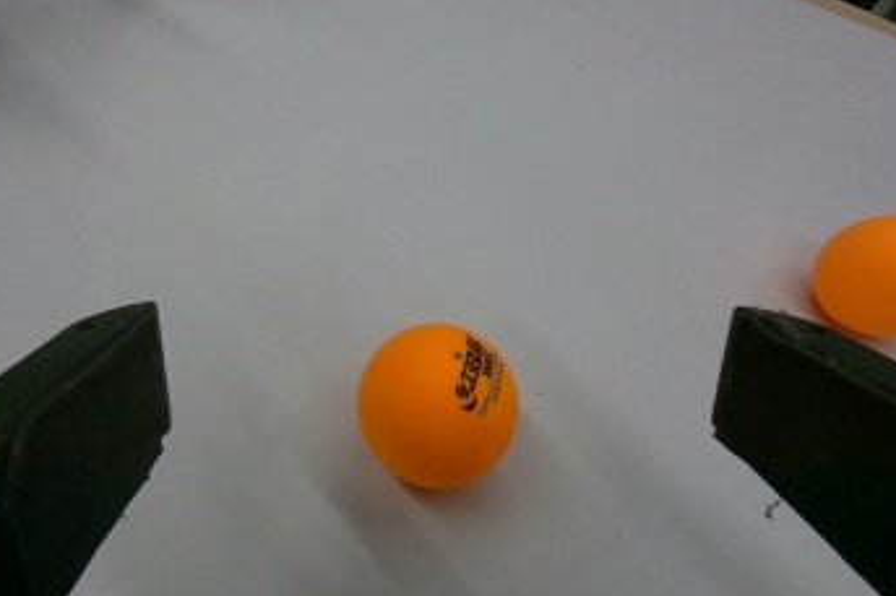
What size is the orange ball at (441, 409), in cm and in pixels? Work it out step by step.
True size ~ 3.7 cm
Edges: (380, 348), (495, 462)
Size in the image = sqrt((495 - 380)**2 + (462 - 348)**2) = 162 px
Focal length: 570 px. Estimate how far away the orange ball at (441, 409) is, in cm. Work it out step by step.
Depth = focal length * true size / size in the image = 570 * 3.7 / 162 = 13.0 cm
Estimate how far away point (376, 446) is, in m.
0.133
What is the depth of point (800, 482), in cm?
7.6
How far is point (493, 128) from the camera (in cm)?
25.1
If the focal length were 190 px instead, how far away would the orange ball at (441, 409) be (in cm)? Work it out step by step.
Depth = focal length * true size / size in the image = 190 * 3.7 / 162 = 4.3 cm
